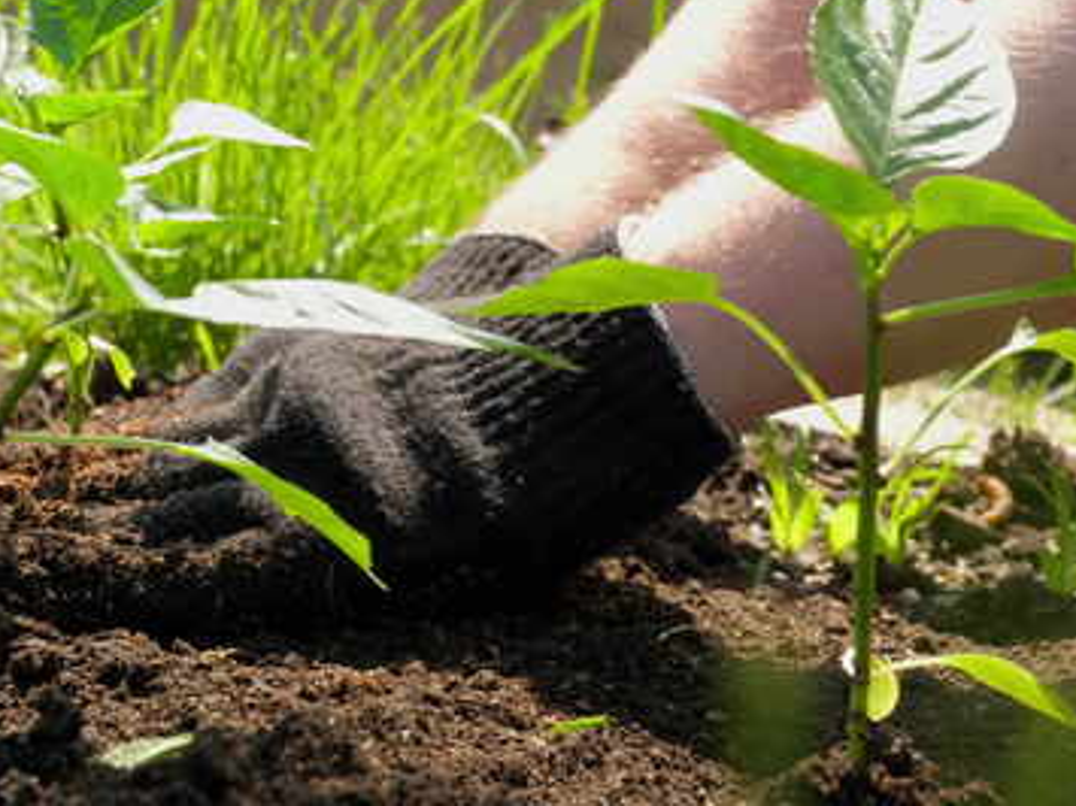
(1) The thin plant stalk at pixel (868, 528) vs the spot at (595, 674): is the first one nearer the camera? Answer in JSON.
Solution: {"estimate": true}
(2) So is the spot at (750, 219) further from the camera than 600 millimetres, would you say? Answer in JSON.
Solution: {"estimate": true}
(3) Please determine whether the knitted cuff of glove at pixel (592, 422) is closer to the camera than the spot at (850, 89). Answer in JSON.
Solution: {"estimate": false}
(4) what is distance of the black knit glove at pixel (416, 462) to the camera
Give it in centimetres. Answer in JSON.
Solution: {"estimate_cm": 93.4}
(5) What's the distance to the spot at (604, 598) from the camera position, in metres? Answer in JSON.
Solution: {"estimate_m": 0.962}
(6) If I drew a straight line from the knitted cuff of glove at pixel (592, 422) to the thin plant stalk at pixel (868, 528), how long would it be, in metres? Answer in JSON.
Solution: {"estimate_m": 0.236}
